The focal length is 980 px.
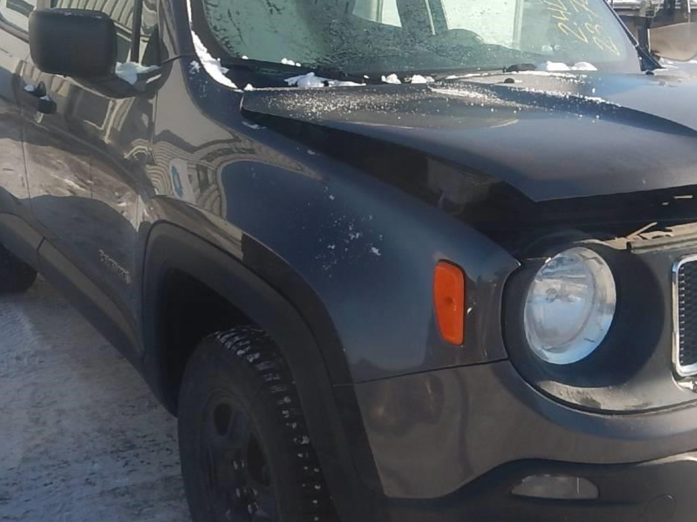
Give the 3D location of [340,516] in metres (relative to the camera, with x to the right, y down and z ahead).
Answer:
(-0.02, 0.56, 2.13)

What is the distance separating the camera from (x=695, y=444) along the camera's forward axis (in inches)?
74.4

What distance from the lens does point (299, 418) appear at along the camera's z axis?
2238 millimetres

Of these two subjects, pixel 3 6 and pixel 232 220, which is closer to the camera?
pixel 232 220

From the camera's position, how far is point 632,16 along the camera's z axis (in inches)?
175

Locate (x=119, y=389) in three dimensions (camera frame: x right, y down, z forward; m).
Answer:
(-0.93, 0.52, 4.08)

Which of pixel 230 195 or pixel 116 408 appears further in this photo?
pixel 116 408

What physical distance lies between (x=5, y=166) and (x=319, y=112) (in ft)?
7.46

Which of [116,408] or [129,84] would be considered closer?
[129,84]

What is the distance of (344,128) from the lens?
219cm

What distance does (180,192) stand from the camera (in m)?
2.62

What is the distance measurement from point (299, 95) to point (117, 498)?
60.2 inches

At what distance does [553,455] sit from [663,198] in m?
0.63

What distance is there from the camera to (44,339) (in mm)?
4614

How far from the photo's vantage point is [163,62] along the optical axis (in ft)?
9.19

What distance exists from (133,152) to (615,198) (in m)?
1.49

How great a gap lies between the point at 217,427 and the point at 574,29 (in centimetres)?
195

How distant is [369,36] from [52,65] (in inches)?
36.1

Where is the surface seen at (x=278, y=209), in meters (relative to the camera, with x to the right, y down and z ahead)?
(-0.16, -0.12, 2.23)

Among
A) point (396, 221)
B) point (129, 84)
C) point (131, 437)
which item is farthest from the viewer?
point (131, 437)

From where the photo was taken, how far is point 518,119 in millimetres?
2260

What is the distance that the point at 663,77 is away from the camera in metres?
3.16

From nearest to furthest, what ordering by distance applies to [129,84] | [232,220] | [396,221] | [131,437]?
1. [396,221]
2. [232,220]
3. [129,84]
4. [131,437]
